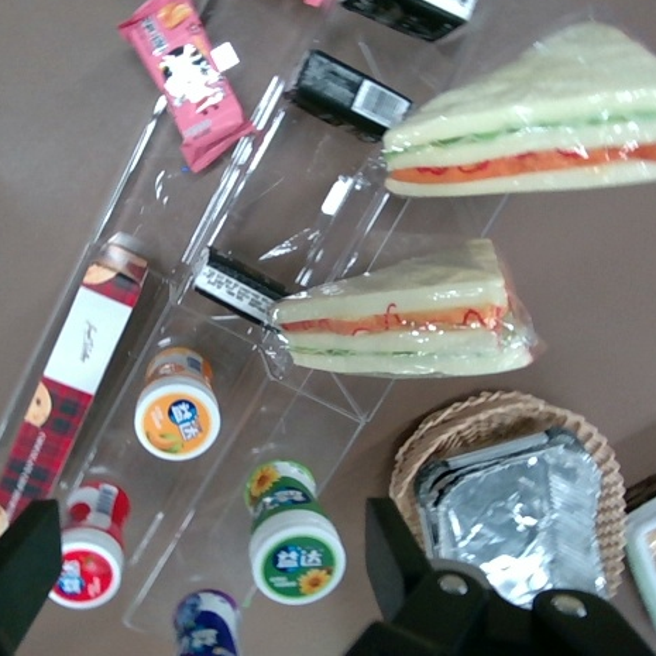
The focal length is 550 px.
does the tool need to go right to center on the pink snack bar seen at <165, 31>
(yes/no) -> No
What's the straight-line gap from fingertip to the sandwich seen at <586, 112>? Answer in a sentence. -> Measured from the fingertips, the sandwich seen at <586, 112> is 9.9 in away.
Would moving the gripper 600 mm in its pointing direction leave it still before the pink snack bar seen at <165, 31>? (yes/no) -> No
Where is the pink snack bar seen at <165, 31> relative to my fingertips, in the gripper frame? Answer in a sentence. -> The TCP reaches the pink snack bar seen at <165, 31> after a tool-frame translation of 2.1 in left, 8.9 in up and 10.3 in forward.
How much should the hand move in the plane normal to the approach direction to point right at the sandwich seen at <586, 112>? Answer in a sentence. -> The sideways and vertical offset from the gripper's axis to the sandwich seen at <586, 112> is 6.7 in right and 5.4 in up.
